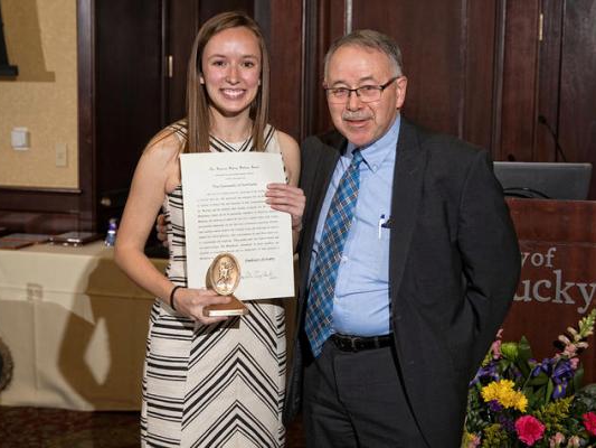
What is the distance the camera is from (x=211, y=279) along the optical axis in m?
1.97

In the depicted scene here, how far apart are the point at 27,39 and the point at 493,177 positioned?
334 cm

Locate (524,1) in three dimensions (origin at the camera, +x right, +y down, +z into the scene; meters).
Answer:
(1.07, -1.04, 4.12)

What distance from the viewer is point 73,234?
4.52 meters

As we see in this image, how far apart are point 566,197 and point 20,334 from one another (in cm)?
261

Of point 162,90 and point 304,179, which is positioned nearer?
point 304,179

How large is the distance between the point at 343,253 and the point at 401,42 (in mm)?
2406

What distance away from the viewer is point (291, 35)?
4133mm

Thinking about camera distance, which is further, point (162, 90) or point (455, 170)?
point (162, 90)

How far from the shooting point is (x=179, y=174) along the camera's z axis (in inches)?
82.8

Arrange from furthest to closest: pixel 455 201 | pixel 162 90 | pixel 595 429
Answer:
pixel 162 90 → pixel 595 429 → pixel 455 201

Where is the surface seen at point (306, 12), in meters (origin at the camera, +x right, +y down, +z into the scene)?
(0.04, -0.99, 4.13)

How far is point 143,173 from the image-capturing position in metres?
2.10

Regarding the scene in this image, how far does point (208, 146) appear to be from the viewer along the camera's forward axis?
6.94ft

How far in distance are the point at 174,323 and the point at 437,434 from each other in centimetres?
68

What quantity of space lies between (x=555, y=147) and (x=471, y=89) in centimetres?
50

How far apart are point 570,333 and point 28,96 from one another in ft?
10.2

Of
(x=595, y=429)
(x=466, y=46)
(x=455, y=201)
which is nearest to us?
(x=455, y=201)

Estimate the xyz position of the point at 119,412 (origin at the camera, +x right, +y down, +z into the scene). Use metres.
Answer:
(-0.85, 0.89, 4.16)

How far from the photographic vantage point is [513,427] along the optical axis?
8.85ft

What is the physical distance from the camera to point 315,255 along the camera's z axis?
2.10 meters

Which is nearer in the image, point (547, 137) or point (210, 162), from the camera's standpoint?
point (210, 162)

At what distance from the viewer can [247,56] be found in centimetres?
205
